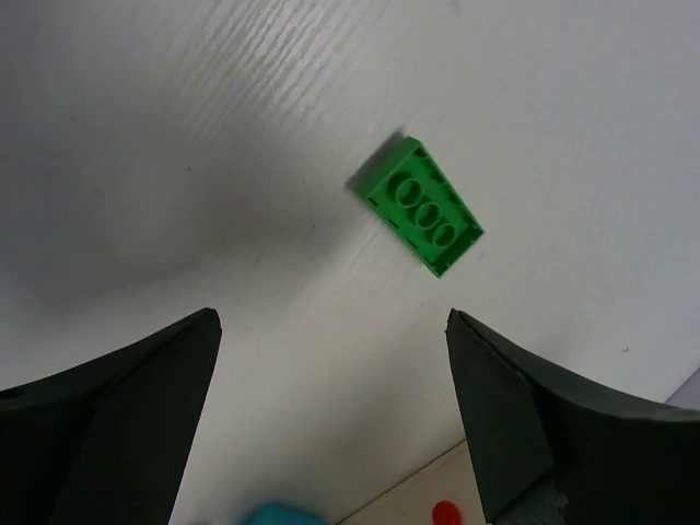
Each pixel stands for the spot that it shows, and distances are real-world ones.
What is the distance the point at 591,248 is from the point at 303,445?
215 mm

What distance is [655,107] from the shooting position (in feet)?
0.75

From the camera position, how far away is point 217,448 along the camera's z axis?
8.77 inches

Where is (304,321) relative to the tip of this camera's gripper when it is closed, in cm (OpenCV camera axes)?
(-1.5, 0.8, 5.4)

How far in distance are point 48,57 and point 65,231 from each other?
0.176 feet

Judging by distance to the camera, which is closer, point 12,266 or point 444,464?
point 12,266

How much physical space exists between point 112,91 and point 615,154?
0.24m

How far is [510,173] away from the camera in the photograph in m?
0.21

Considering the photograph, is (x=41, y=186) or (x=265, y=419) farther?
(x=265, y=419)

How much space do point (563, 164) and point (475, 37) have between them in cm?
9.1

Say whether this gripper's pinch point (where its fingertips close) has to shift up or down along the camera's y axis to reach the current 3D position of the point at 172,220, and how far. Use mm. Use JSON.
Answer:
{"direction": "up", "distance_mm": 34}

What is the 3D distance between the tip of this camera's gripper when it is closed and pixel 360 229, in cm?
5.5

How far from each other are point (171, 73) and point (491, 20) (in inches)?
4.82

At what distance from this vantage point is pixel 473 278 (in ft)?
0.78

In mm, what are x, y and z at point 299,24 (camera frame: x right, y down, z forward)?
(-17, -81, 141)

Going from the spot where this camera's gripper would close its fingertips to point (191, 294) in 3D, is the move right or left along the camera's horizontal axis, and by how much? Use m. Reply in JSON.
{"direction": "left", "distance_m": 0.058}

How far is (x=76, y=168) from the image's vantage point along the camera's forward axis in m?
0.14

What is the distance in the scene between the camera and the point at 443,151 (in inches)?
7.40

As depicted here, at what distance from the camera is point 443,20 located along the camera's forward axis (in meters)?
0.16

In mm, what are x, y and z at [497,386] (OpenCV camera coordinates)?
(34, 27, 99)

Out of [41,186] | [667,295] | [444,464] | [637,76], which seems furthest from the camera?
[667,295]

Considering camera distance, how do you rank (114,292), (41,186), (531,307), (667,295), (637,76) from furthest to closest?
(667,295)
(531,307)
(637,76)
(114,292)
(41,186)

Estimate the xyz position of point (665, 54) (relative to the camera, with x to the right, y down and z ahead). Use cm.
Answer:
(15.8, -10.8, 21.3)

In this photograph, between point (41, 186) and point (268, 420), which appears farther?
point (268, 420)

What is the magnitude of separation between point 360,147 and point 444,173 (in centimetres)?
4.6

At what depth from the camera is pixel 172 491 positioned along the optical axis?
111 millimetres

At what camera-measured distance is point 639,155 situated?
244 mm
